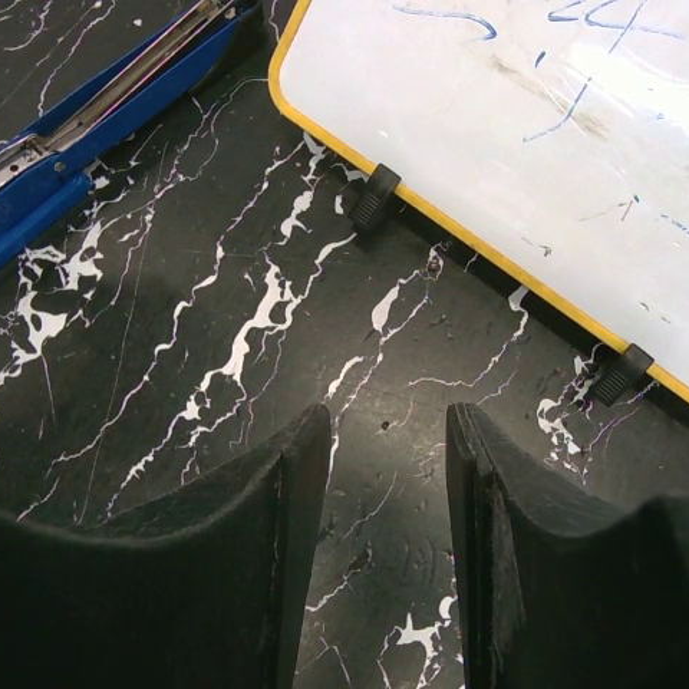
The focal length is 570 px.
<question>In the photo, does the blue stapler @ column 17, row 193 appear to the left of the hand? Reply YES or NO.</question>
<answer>YES</answer>
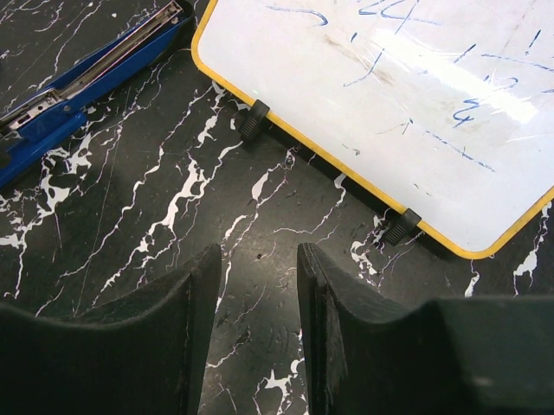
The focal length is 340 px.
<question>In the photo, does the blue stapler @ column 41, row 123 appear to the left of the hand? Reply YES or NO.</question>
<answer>YES</answer>
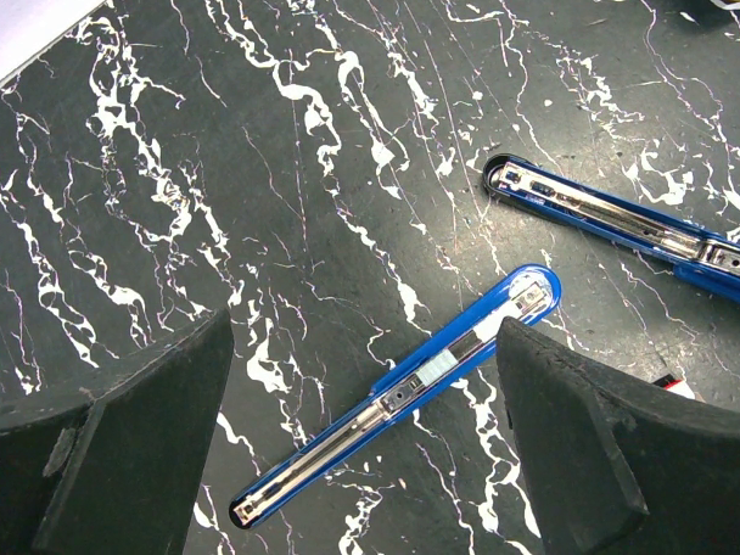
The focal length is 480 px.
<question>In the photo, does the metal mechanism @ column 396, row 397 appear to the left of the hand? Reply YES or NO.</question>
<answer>NO</answer>
